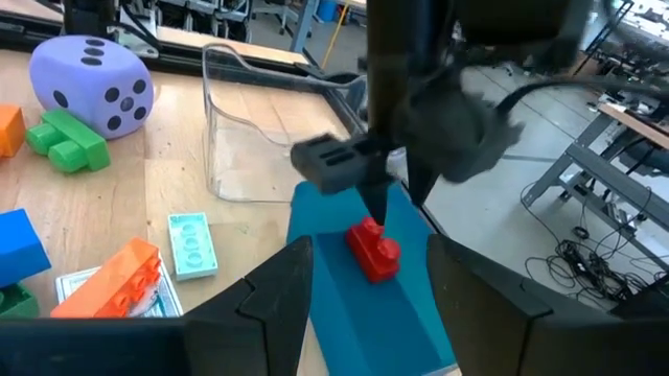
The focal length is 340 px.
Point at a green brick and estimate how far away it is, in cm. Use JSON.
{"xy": [19, 307], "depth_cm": 20.3}
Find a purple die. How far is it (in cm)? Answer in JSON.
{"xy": [89, 76], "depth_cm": 31.4}
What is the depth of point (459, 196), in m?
2.316
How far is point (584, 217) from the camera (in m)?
2.684
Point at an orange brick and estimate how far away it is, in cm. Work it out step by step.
Location: (13, 125)
Edge pixels: (13, 106), (13, 156)
Size in pixels = 156 - 106 = 50 px
Actual size ≈ 4.7 cm
Depth = focal length · actual size / size in pixels = 340 · 4.7 / 50 = 32.0 cm
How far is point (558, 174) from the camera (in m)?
2.523
